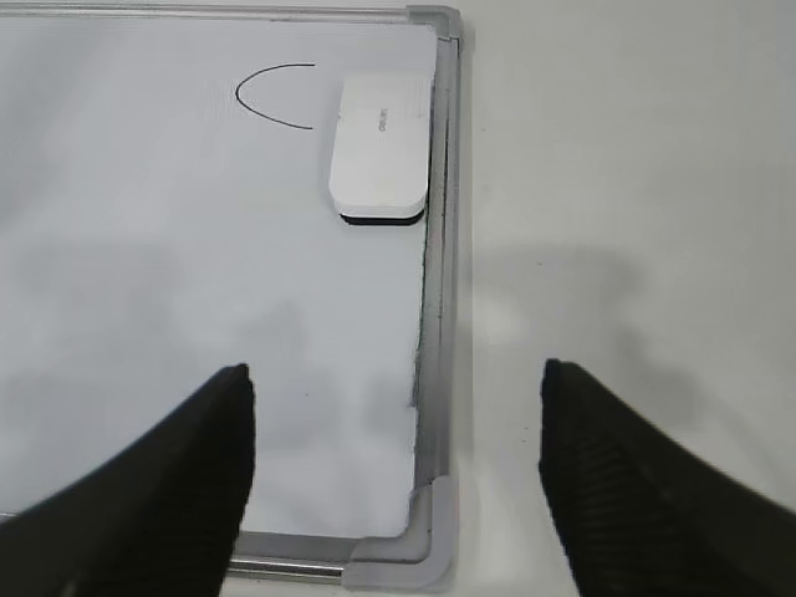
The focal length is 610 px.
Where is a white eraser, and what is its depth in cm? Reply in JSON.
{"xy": [382, 139], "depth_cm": 40.0}
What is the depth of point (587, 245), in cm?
39.8
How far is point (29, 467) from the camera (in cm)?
31.3
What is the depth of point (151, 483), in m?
0.078
